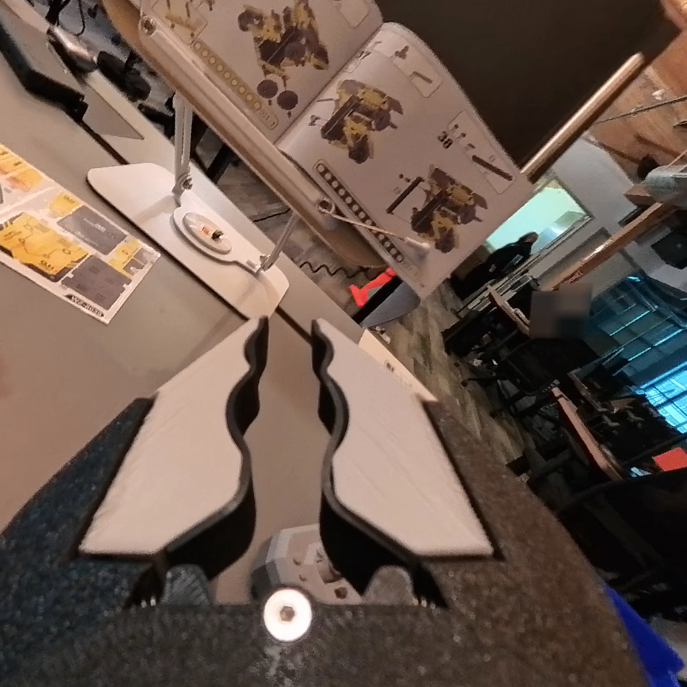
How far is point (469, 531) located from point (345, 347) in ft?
0.198

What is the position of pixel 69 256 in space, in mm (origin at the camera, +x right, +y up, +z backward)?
(-209, 66, -282)

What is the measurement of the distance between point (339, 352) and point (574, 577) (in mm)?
70

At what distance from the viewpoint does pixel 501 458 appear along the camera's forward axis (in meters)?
3.299

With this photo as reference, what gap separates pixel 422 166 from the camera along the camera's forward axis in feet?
1.110

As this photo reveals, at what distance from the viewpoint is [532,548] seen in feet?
0.220

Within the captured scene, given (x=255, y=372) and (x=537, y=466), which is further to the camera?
(x=537, y=466)

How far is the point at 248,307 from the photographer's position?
0.425 meters

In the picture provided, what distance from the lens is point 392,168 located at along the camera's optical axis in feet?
1.094

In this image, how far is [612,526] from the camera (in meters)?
1.745

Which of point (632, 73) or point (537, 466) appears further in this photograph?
point (537, 466)

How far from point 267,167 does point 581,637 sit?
0.336m

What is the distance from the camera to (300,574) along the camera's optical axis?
0.680 ft

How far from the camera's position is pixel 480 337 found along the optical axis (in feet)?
15.067

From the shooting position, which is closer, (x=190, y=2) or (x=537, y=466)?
(x=190, y=2)

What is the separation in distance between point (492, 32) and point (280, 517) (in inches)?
15.84

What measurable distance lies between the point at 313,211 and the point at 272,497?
0.226 metres

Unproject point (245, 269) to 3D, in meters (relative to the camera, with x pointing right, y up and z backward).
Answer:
(-0.123, 0.088, -0.479)

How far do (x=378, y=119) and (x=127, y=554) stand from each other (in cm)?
34.3

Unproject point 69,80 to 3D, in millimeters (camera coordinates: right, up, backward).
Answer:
(-308, 293, -425)

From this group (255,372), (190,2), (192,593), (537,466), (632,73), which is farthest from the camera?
(537,466)

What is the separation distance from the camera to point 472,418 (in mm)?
3525

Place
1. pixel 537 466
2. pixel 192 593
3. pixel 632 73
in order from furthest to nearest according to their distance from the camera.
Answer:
pixel 537 466 → pixel 632 73 → pixel 192 593
